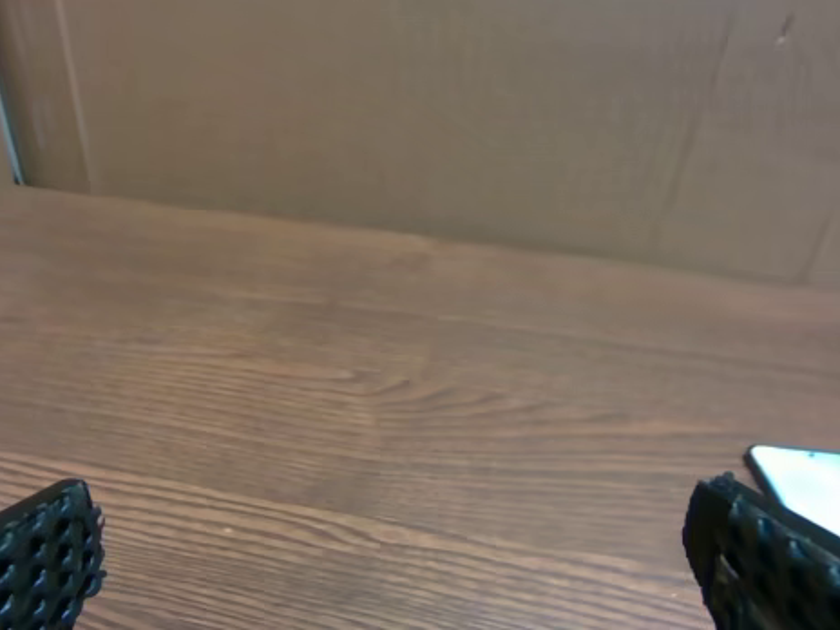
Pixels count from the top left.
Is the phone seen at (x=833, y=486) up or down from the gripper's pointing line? down
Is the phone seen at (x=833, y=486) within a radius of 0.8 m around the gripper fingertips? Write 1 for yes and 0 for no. 1
